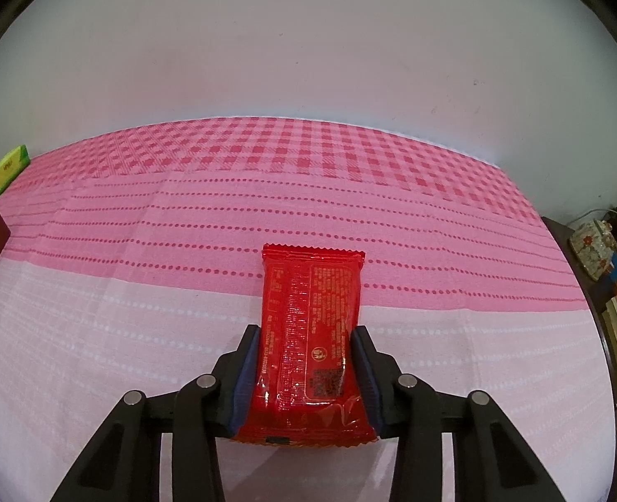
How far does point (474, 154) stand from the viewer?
356mm

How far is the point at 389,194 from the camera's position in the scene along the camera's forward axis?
8.92 inches

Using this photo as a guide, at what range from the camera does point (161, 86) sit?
291 mm

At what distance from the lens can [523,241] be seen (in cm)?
21.4

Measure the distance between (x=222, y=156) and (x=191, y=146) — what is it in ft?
0.181

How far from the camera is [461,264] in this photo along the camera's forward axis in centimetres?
17.7

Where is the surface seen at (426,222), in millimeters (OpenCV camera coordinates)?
(102, -26, 205)

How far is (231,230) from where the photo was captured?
176 mm

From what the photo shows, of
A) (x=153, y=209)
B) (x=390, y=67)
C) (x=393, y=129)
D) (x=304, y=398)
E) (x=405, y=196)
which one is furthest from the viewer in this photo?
(x=393, y=129)

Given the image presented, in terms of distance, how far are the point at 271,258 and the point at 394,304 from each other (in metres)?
0.079

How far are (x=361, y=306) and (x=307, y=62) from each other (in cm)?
32.9

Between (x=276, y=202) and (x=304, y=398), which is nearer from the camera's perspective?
(x=304, y=398)

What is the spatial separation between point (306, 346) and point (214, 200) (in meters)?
0.145

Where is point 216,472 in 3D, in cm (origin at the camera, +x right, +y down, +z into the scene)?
(-2.3, 5.4, 4.2)

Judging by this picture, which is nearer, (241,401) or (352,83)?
(241,401)

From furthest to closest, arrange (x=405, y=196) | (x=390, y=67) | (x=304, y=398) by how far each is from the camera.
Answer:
(x=390, y=67) > (x=405, y=196) > (x=304, y=398)

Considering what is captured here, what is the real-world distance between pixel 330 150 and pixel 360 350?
0.237 m

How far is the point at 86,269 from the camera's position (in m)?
0.139

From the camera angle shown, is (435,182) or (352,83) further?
(352,83)

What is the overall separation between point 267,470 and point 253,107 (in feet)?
1.334

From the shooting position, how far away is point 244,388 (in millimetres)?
79

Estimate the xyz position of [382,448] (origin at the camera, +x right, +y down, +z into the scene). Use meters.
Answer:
(0.036, 0.093, 0.091)

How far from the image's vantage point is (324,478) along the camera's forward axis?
80 millimetres
